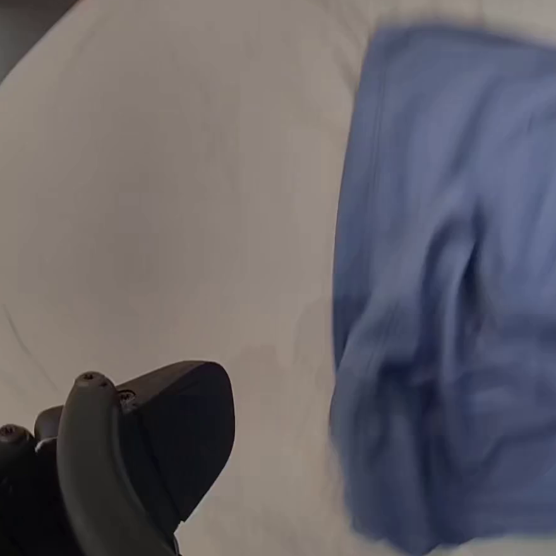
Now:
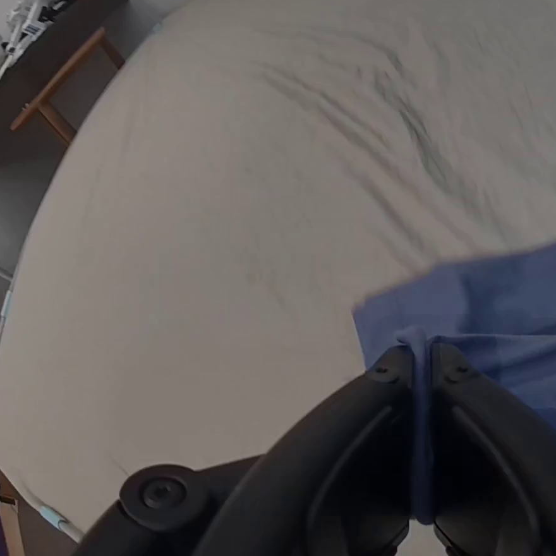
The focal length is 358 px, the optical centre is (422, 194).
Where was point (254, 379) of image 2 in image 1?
[174, 260]
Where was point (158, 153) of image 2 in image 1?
[166, 19]
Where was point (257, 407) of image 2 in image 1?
[166, 290]
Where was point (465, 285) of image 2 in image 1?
[436, 227]
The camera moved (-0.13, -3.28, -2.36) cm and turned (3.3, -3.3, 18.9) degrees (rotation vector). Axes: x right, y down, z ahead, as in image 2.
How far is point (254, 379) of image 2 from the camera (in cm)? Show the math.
Match in image 1: (174, 260)
Lens distortion: too large to triangulate
Estimated depth ≈ 20.8 cm
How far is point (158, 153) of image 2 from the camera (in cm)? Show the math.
Match in image 1: (166, 19)
Lens distortion: too large to triangulate
Estimated depth ≈ 39.5 cm
